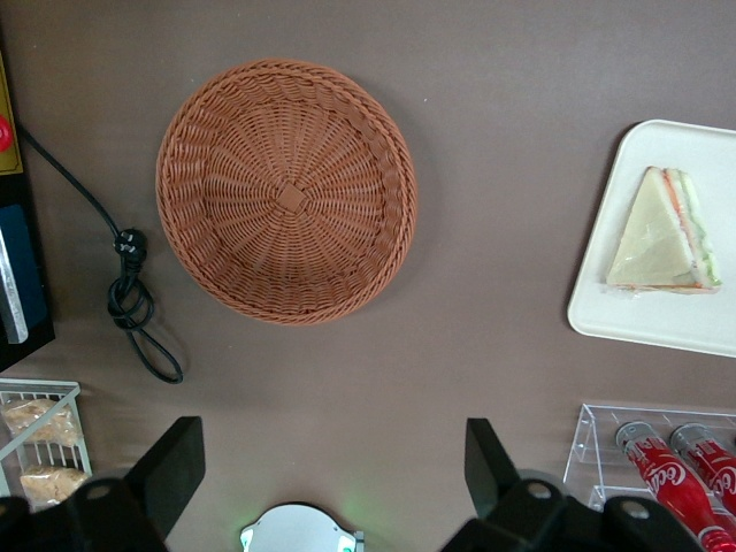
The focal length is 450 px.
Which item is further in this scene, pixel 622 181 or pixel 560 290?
pixel 560 290

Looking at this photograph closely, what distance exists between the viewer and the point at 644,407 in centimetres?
61.6

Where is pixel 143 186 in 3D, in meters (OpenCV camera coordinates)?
(-0.282, -0.118, 0.549)

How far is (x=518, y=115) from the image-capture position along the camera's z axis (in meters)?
0.50

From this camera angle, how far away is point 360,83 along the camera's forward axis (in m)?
0.50

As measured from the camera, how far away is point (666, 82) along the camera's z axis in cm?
48.1

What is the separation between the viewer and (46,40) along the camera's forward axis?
1.641ft

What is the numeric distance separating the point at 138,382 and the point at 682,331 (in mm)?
750

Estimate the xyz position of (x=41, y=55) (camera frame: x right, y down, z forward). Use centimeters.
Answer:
(-37.4, -25.7, 50.5)

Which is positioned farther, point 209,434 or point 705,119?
point 209,434

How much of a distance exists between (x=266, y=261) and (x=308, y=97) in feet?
0.66

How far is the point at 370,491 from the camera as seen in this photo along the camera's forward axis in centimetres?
69.3

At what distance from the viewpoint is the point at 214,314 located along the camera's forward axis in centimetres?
60.3

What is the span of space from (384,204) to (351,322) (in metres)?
0.17

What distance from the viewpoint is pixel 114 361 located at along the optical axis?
25.13 inches

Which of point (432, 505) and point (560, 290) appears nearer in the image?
point (560, 290)

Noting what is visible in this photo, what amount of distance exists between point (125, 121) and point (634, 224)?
0.61 meters

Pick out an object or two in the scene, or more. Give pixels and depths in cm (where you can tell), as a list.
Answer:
- sandwich [665,236]: 48.3 cm
- basket [289,190]: 52.1 cm
- black cable [132,293]
- tray [610,317]: 57.1 cm
